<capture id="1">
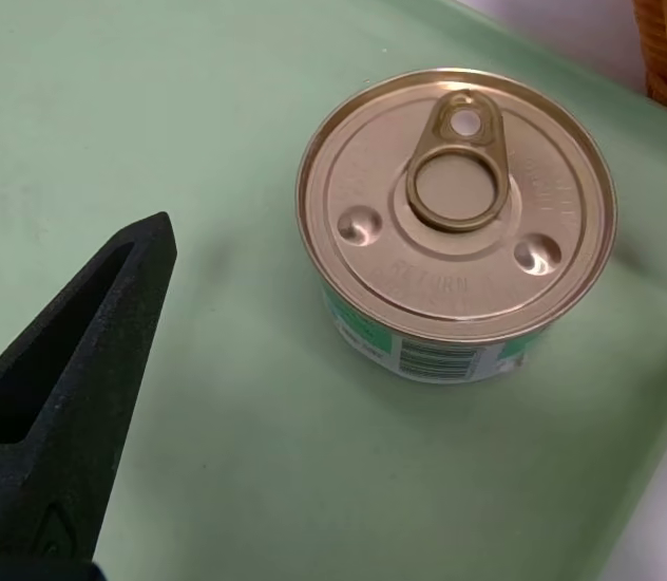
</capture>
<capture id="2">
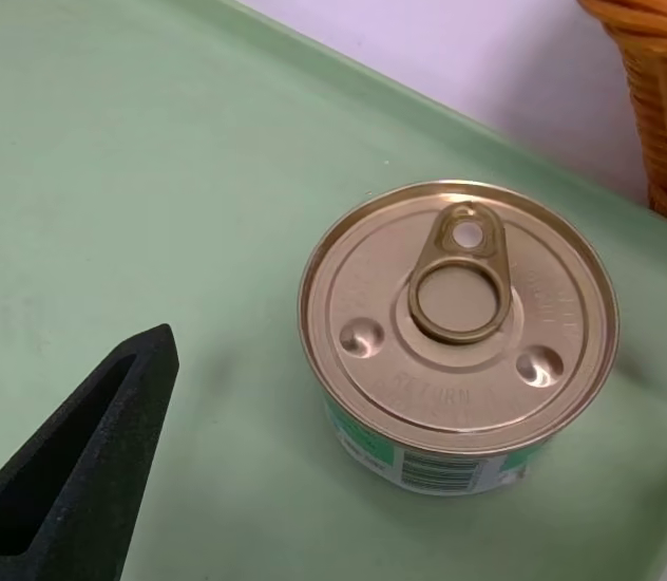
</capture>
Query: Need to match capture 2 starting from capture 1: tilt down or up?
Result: up
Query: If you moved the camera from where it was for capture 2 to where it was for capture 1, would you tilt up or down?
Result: down
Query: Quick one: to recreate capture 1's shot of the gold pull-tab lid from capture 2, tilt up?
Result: no
